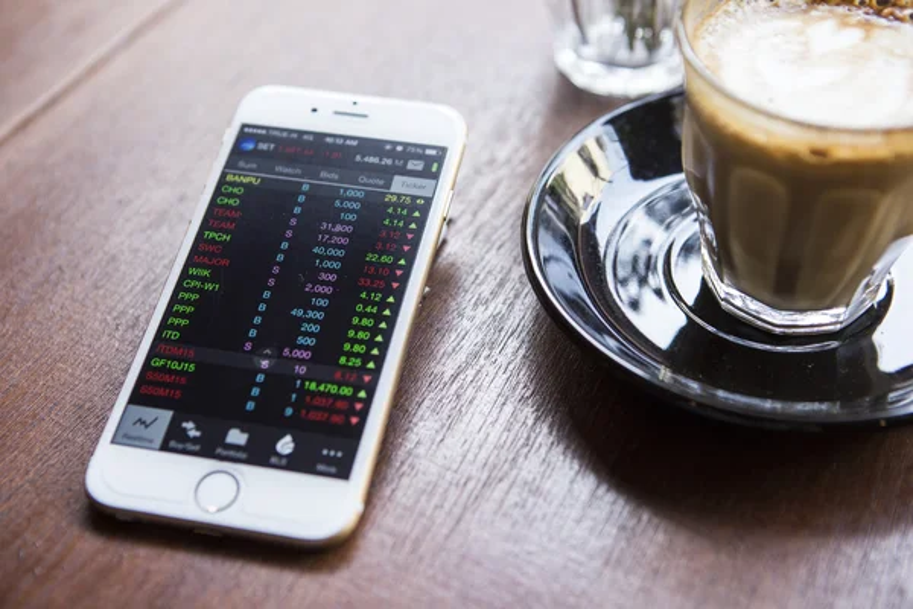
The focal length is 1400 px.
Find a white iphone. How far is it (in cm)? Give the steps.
Position in the image: (282, 320)
Edges: (195, 526), (382, 101)
Apparent span = √((382 - 195)² + (526 - 101)²) = 464 px
Real span ≈ 11.3 cm
Distance from the camera = focal length × real span / apparent span = 1400 × 11.3 / 464 = 34.1 cm
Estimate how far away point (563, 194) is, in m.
0.369
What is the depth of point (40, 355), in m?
0.359
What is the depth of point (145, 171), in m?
0.419
